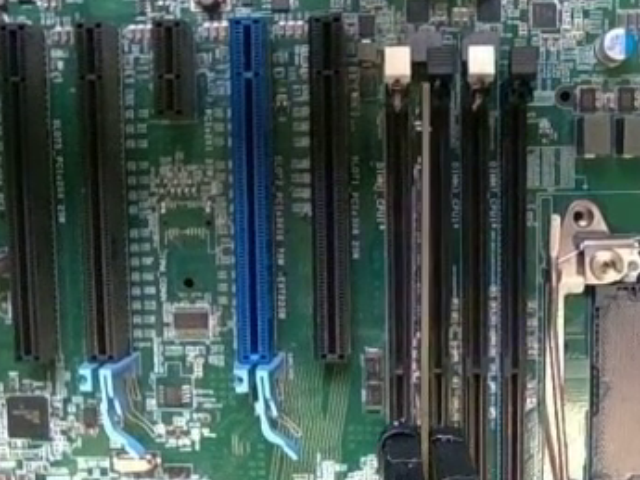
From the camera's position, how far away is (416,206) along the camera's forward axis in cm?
19.5

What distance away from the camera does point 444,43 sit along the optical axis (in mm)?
193

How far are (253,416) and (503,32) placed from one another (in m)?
0.125

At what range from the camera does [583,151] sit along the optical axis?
0.189 meters

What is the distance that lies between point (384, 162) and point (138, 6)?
79 mm

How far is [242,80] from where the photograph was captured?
192mm

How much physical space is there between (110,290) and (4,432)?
5.5cm

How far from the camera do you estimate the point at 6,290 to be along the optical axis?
20.8 centimetres

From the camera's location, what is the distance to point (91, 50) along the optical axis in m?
0.193

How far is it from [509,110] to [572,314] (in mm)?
58

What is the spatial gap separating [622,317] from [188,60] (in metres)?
0.135

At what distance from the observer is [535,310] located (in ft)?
0.639

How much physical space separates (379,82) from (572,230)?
0.065 metres

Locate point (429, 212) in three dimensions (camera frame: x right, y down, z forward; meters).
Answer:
(0.029, -0.007, 0.194)

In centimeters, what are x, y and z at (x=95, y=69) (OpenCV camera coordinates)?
(-5.9, -4.5, 19.4)

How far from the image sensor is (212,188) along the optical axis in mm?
201

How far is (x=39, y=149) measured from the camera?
0.201 m

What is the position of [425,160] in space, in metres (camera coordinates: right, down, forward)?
(0.028, -0.021, 0.192)
